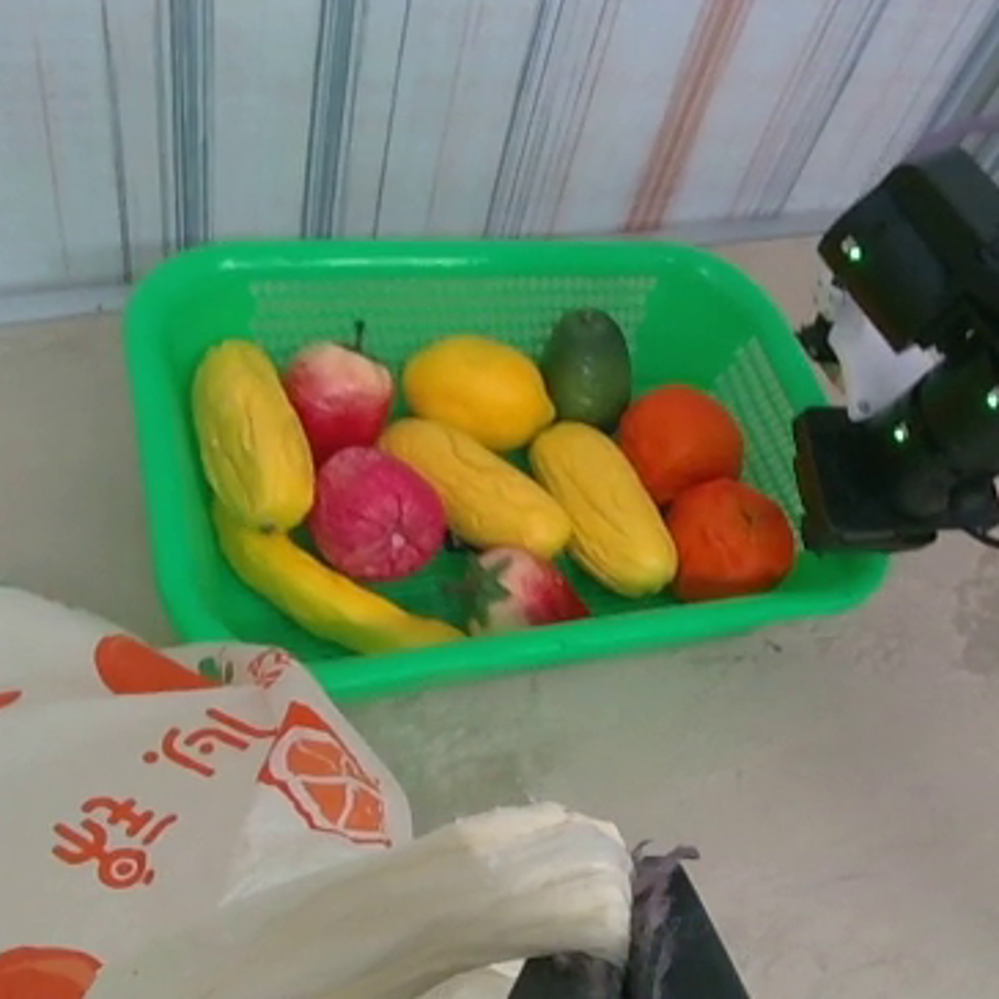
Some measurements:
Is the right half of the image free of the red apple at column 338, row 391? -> Yes.
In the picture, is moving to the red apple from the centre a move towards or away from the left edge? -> Towards.
